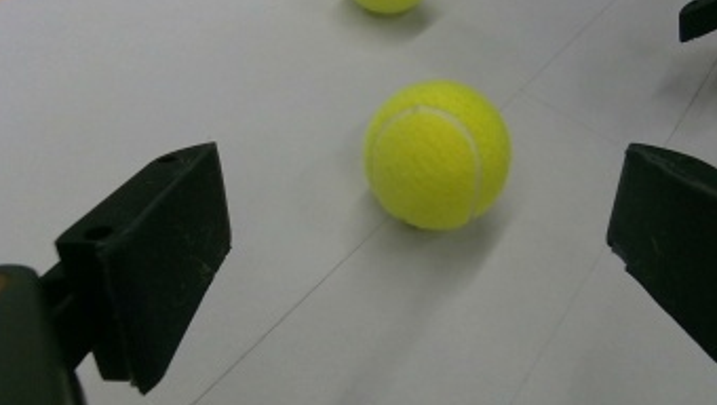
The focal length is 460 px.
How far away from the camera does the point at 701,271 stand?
7.2 cm

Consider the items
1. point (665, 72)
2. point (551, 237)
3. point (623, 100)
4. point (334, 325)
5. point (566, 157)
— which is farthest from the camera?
point (665, 72)

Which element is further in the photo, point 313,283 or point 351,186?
point 351,186

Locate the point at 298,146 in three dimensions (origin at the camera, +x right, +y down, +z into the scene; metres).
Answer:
(-0.032, -0.030, 0.253)

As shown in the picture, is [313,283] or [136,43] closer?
[313,283]

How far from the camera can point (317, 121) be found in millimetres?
265

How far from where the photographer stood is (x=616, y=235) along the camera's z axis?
93mm

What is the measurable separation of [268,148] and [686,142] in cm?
25.6

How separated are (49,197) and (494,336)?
0.216 metres

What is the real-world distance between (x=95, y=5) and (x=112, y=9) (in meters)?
0.012

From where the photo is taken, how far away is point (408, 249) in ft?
0.709

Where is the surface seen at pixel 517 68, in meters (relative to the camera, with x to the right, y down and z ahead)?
(0.110, -0.092, 0.308)

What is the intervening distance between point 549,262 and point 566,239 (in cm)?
1.8

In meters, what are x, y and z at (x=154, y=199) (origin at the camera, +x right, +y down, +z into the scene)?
(-0.033, 0.000, 0.077)

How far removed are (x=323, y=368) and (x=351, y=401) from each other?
1.7 centimetres

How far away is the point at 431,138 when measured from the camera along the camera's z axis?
0.587ft

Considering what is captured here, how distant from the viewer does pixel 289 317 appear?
19.4 cm

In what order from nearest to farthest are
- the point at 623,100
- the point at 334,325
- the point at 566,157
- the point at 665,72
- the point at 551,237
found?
1. the point at 334,325
2. the point at 551,237
3. the point at 566,157
4. the point at 623,100
5. the point at 665,72

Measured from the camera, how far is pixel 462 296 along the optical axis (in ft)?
0.665

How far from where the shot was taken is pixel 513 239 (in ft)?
0.730

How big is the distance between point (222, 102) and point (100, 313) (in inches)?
8.64

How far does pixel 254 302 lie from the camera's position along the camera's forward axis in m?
0.197

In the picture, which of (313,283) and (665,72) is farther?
(665,72)
